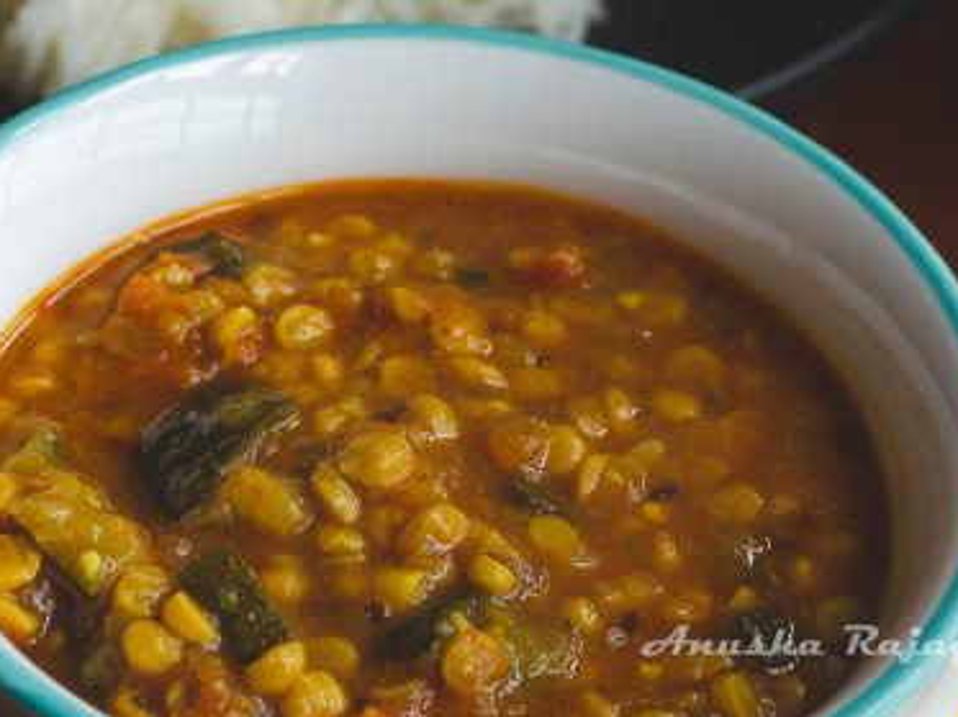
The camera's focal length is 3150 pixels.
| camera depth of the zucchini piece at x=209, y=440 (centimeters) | 36 |
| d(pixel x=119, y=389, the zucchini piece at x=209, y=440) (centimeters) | 2 |
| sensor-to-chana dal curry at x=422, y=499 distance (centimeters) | 36 |
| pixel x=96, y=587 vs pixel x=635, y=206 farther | pixel x=635, y=206 |
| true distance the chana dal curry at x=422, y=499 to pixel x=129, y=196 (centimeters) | 6 |
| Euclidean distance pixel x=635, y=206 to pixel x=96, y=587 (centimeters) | 9 |
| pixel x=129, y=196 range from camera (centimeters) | 39 |
